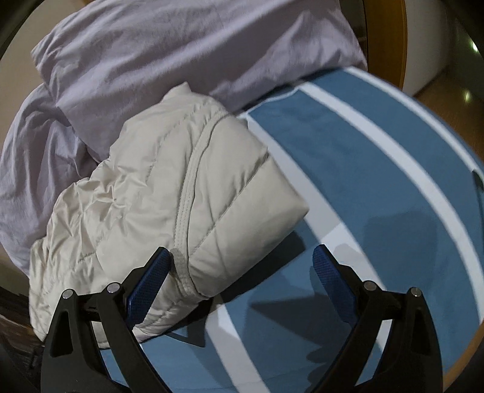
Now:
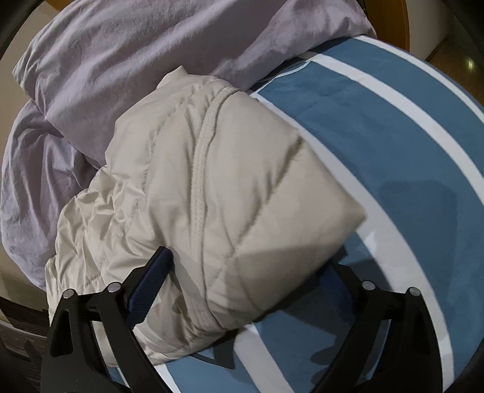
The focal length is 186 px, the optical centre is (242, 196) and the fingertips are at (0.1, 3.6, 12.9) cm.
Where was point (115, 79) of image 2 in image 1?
[129, 84]
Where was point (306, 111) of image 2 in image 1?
[285, 133]
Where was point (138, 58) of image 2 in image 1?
[152, 68]
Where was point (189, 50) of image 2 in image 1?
[196, 70]
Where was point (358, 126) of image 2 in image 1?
[327, 149]
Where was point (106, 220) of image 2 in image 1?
[106, 206]
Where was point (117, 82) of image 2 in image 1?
[131, 87]
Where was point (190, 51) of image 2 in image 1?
[196, 70]
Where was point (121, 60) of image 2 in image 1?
[137, 67]
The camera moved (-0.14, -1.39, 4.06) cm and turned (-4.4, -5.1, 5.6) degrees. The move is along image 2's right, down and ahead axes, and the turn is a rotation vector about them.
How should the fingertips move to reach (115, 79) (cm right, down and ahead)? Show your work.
Match in image 1: (129, 84)
Lens distortion: too large to triangulate
Depth by eye ~ 16.2 cm
Right of the camera ~ -16.4 cm
Down from the camera ~ -15.0 cm
From the fingertips = (right, down, depth) - fingertips = (-16.4, -15.0, 16.2) - (0.1, 3.6, 12.9) = (-16.5, -18.6, 3.3) cm
Between the fingers? no
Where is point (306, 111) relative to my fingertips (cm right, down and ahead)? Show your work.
Match in image 1: (285, 133)
Lens distortion: too large to triangulate
Depth by eye ~ 18.6 cm
Right of the camera ~ 7.3 cm
Down from the camera ~ -9.6 cm
From the fingertips = (right, down, depth) - fingertips = (7.3, -9.6, 18.6) - (0.1, 3.6, 12.9) = (7.2, -13.2, 5.7) cm
Between the fingers? no
